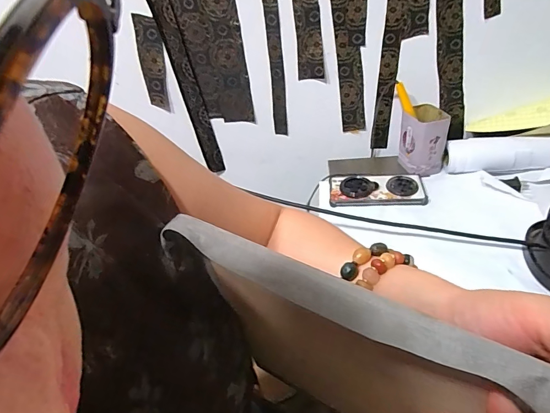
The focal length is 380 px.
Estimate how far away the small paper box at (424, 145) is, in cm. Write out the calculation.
Opposite edges: (424, 104), (424, 177)
Real size ≈ 13.8 cm
Size in the image = 177 − 104 = 73 px
Depth = focal length × real size ÷ size in the image = 380 × 13.8 ÷ 73 = 71.8 cm
